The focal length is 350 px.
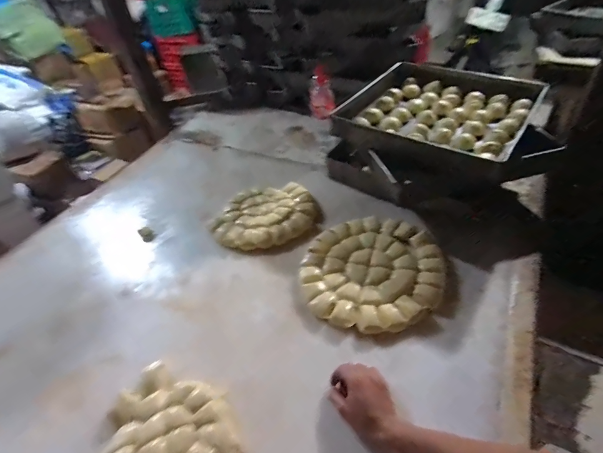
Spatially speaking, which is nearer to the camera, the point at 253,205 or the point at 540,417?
the point at 253,205

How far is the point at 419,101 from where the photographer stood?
0.983 metres

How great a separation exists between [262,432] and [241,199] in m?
0.575

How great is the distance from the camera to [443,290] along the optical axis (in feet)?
2.243

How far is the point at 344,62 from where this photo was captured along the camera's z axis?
1.402 metres

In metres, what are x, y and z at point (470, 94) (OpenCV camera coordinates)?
(0.451, -0.351, 0.937)

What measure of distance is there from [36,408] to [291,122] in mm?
1009

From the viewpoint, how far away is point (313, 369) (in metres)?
0.625

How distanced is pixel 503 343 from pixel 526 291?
12.9 centimetres

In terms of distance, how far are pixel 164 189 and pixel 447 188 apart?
83.6 centimetres

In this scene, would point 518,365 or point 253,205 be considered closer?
point 518,365

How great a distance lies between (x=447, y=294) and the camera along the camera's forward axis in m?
0.682

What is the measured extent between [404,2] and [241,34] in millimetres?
1074

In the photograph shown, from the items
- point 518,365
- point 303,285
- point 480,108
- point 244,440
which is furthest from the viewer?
point 480,108

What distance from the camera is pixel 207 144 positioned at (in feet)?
4.245

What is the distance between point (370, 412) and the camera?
0.517m

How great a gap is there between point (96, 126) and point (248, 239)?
2.172m

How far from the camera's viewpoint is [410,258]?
766 millimetres

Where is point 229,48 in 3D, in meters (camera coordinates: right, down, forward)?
(-0.409, -1.012, 1.998)

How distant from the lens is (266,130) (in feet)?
4.198

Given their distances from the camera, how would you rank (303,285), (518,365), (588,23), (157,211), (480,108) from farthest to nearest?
(588,23) → (157,211) → (480,108) → (303,285) → (518,365)

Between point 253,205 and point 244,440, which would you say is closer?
point 244,440

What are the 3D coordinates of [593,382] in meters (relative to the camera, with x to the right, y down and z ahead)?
(1.092, 0.584, 1.313)
